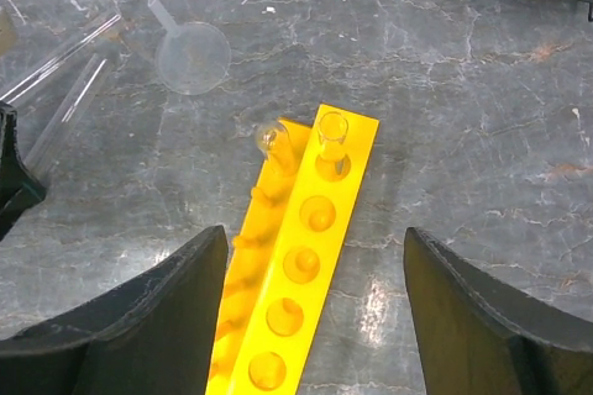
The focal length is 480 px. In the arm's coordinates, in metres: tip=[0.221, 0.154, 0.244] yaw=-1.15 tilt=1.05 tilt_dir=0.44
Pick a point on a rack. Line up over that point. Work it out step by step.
Rack: pixel (298, 282)
Spot straight below the gripper: (324, 248)
Gap right in the picture ~ -0.017 m
Gap up in the picture ~ -0.020 m
Picture right, in the arm's axes = (cos(yaw), sin(yaw)) = (cos(-1.15), sin(-1.15)) = (0.408, -0.913)
Picture up, in the arm's axes = (-sin(yaw), cos(yaw)) = (0.913, 0.408)
Move = gap right * picture right + gap up * picture up = -0.017 * (0.408, -0.913) + (-0.020) * (0.913, 0.408) = (-0.025, 0.007) m
Target = tip + move = (0.221, 0.154) + (-0.025, 0.007) = (0.196, 0.161) m
Length of the move = sqrt((-0.025)**2 + 0.007**2) = 0.026 m
Lined up to begin with (within 0.02 m)? 0.026 >= 0.02, so no
